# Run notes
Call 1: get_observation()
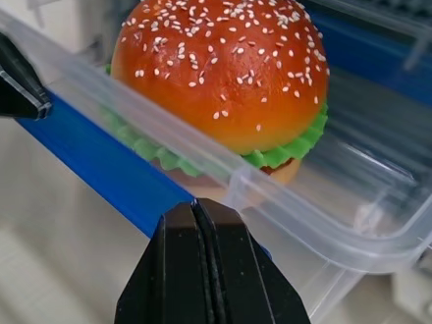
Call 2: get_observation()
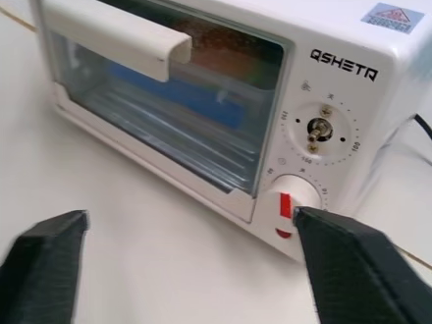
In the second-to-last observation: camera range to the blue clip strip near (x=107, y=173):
13.3 cm
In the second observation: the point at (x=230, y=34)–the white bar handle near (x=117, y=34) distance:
7.2 cm
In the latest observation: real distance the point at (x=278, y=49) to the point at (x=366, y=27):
5.4 cm
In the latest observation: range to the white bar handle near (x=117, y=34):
24.6 cm
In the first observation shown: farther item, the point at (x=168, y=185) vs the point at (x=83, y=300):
the point at (x=83, y=300)
